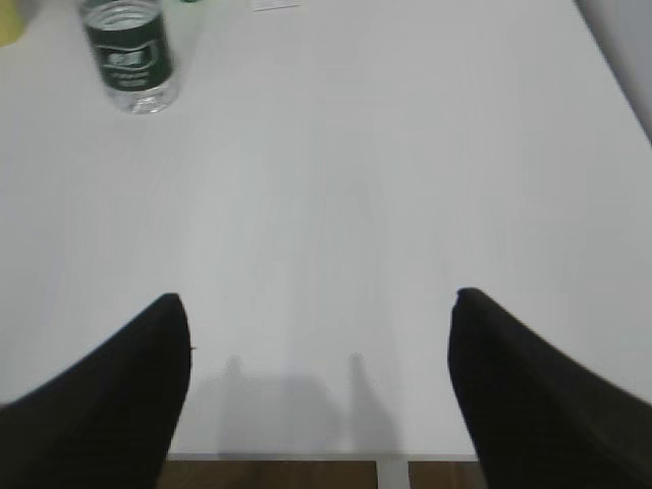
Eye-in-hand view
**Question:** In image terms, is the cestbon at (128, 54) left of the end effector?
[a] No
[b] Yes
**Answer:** b

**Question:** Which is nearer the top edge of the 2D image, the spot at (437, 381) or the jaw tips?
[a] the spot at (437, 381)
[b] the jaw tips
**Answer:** b

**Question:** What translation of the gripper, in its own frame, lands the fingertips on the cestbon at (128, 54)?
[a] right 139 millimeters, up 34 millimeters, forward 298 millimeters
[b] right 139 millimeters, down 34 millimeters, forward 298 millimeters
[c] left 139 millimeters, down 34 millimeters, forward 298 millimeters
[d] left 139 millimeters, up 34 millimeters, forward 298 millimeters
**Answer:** d

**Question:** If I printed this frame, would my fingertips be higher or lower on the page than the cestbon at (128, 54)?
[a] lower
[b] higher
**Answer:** a

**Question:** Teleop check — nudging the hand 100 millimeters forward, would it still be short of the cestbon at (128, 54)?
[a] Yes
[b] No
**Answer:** a

